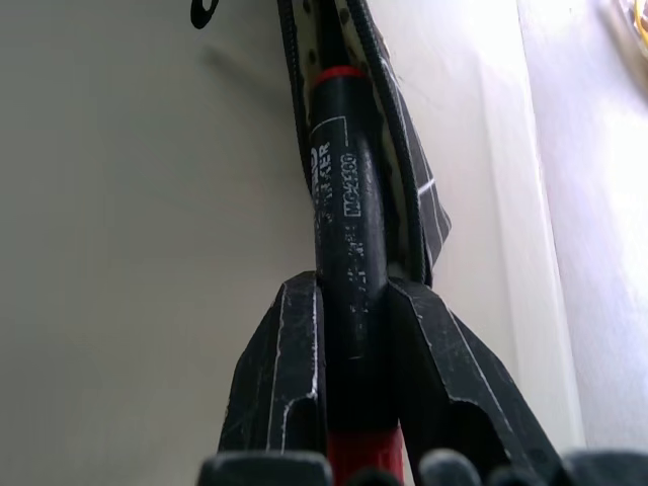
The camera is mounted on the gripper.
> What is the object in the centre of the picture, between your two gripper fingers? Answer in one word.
Marker
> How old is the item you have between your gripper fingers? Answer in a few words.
Can't tell from the photo.
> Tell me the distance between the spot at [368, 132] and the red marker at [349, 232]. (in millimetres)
30 millimetres
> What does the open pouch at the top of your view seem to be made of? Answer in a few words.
Fabric, with zipper edging.
